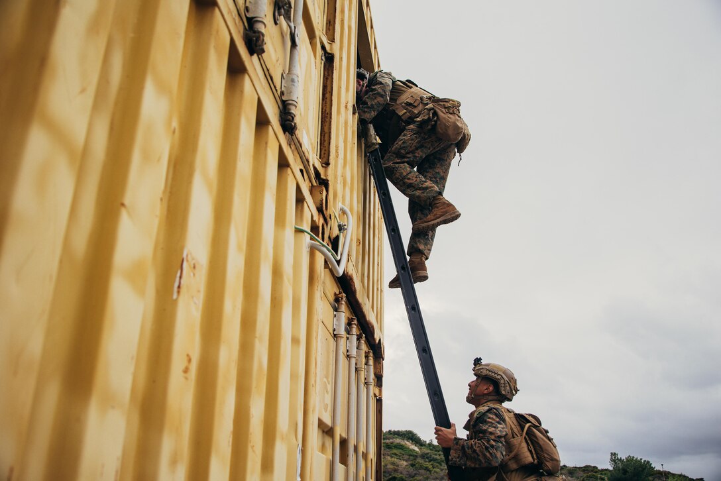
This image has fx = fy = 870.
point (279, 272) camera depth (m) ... 3.380
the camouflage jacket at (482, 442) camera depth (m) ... 4.620
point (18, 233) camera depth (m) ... 2.423
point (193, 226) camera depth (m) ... 2.808
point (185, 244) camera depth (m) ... 2.779
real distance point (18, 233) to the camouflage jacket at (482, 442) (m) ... 2.923
